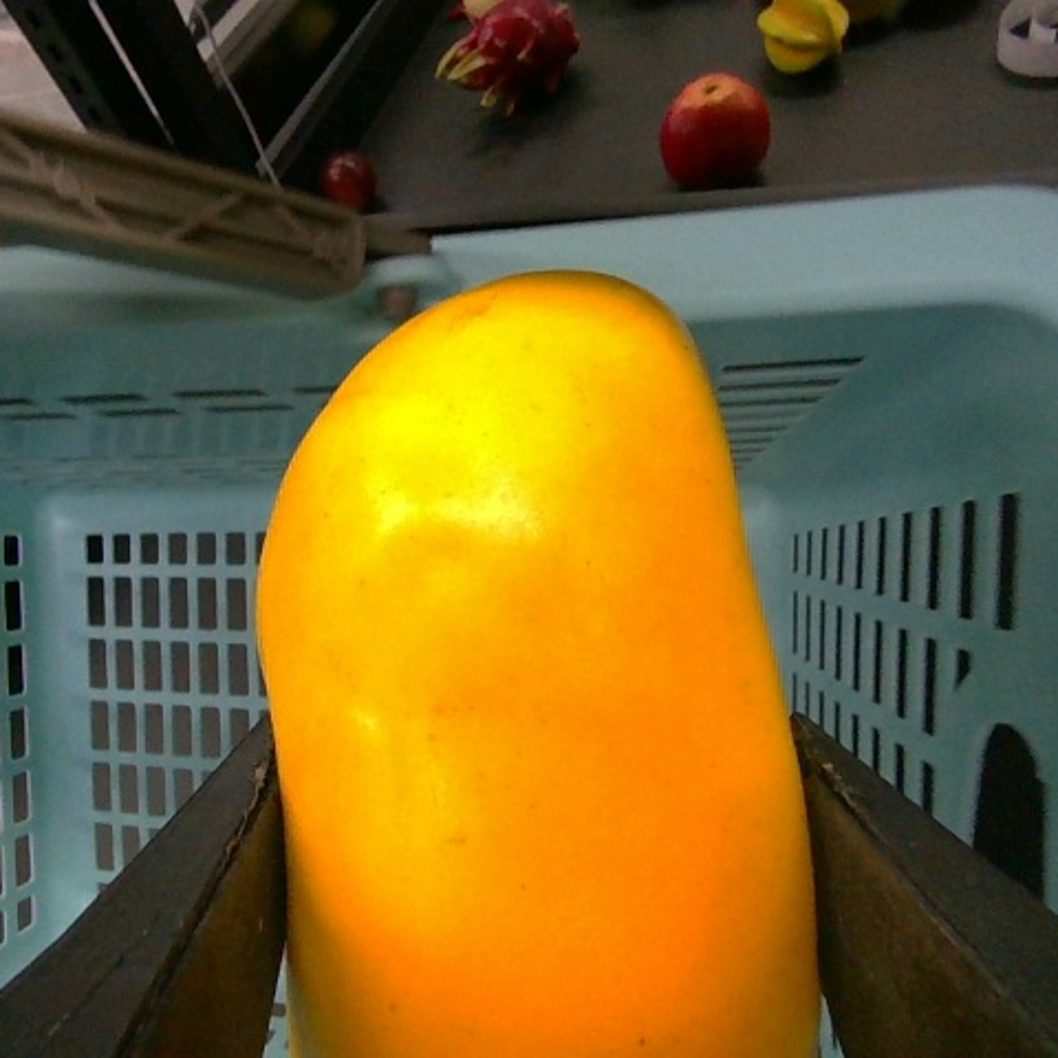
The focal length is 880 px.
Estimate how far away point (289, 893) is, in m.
0.086
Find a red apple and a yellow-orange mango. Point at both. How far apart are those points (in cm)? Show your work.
Red apple: at (715, 131), depth ≈ 72.5 cm
Yellow-orange mango: at (534, 684), depth ≈ 7.3 cm
Difference in the image plane ≈ 41.3 cm
Depth difference = 72.5 - 7.3 = 65.2 cm
Total distance = √(difference in the image plane² + depth difference²) = √(41.3² + 65.2²) = 77.2 cm
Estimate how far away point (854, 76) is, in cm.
80.3
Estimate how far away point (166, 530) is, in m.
0.379
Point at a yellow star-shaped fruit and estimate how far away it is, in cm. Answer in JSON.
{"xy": [803, 34], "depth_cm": 78.8}
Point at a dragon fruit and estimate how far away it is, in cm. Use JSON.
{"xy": [508, 51], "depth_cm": 85.9}
